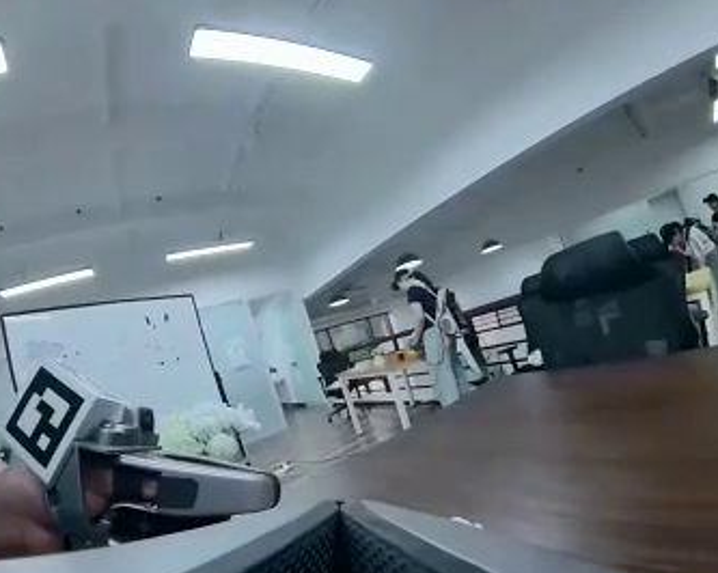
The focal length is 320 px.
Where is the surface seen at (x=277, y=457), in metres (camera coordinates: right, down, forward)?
(-0.981, 2.017, 3.437)

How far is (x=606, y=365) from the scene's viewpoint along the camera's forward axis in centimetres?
85.7

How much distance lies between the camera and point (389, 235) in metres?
4.098

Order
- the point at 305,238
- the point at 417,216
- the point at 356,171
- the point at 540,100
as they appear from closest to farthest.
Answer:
the point at 540,100 → the point at 417,216 → the point at 356,171 → the point at 305,238

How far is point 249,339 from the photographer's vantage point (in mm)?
5128

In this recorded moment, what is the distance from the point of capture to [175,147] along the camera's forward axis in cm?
342.0

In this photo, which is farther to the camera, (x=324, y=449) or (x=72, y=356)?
(x=324, y=449)

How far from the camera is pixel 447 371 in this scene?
2665mm

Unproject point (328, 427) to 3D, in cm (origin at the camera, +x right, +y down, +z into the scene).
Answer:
(-42.2, 196.9, 424.7)

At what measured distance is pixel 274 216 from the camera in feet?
18.691

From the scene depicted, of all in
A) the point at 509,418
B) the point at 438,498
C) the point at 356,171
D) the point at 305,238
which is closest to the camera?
the point at 438,498

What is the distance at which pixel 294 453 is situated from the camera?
3.410 meters

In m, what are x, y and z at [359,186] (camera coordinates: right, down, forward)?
(0.004, -1.373, 4.457)

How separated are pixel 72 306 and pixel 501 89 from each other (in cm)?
362.3

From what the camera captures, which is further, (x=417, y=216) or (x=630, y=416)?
(x=417, y=216)

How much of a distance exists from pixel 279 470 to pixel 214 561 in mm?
3511

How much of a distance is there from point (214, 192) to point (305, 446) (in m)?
3.790

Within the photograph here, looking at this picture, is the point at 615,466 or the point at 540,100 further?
the point at 540,100

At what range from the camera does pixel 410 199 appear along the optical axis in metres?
3.733

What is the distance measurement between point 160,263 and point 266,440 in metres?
3.197

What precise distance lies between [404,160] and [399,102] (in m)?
0.679

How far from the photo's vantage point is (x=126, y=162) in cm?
324.7

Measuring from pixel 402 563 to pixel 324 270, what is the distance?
543.8 cm
